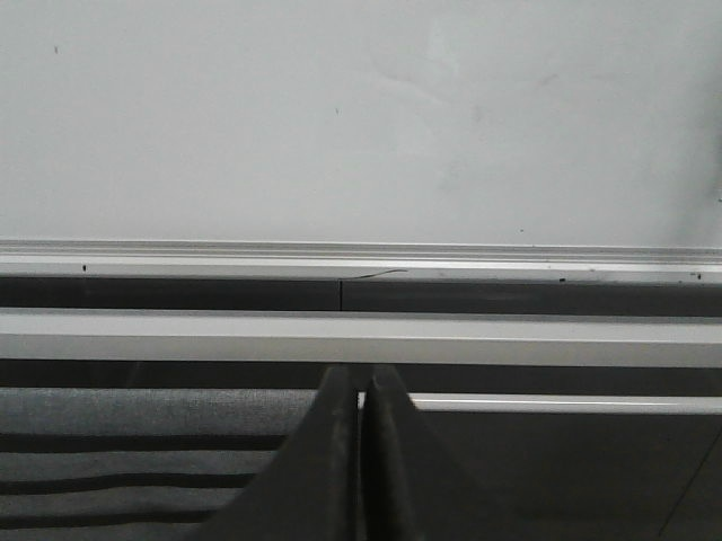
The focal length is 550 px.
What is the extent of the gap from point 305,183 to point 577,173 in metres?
0.12

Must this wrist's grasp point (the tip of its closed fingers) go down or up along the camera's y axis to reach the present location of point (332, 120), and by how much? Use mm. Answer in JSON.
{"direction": "up", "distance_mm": 85}

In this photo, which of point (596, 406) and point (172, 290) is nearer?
point (172, 290)

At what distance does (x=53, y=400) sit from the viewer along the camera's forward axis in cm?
32.4

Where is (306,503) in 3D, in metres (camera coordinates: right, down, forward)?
(-0.007, 0.031, 0.067)

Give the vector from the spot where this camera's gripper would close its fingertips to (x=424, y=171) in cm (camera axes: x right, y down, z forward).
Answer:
(2.7, -6.6, 12.1)

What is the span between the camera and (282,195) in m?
0.24

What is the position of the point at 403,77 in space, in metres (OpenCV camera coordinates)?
(0.016, -0.066, 0.215)

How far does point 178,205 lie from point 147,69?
0.06 metres

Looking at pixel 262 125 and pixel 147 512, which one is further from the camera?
pixel 147 512

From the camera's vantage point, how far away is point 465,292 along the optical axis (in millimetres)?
275

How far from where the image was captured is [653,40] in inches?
8.06

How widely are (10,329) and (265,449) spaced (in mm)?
155

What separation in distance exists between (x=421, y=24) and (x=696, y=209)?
0.481 feet

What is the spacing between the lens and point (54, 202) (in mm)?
248

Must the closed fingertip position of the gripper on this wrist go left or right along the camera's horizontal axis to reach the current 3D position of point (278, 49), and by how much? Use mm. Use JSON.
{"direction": "left", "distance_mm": 31}

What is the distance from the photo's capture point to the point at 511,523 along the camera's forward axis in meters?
0.07

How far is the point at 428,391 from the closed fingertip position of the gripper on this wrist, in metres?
0.22

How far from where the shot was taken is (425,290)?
0.902ft

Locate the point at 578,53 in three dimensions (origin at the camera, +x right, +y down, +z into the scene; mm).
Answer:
(80, -72, 208)

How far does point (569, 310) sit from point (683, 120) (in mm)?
108

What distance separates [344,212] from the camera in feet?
0.82

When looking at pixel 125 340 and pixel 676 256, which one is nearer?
pixel 676 256

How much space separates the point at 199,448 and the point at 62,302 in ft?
0.40

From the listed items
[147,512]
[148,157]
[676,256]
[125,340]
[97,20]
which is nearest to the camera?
[97,20]

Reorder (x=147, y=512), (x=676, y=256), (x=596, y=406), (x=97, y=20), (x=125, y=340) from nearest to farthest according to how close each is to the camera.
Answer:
(x=97, y=20), (x=676, y=256), (x=125, y=340), (x=596, y=406), (x=147, y=512)

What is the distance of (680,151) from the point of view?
9.05 inches
